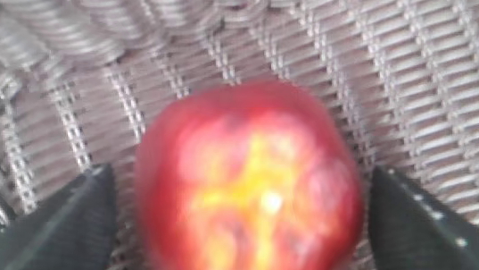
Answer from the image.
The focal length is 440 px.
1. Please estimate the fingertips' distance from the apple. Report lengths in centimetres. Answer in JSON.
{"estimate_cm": 2.6}
